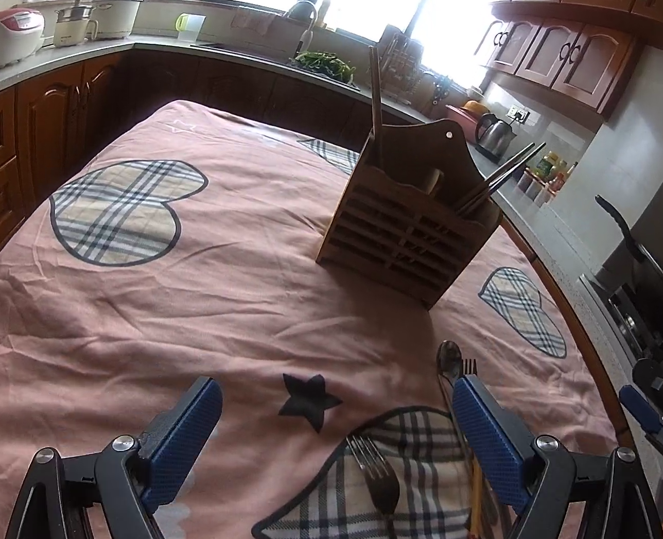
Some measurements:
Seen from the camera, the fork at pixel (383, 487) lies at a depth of 6.6in.
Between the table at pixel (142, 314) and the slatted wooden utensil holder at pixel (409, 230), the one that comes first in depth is the table.
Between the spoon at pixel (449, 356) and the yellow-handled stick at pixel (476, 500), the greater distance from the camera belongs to the spoon.
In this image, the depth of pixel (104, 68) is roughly 32.9in.
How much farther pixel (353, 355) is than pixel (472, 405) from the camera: 6.4in.
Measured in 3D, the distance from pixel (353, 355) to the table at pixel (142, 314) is 6.6in.
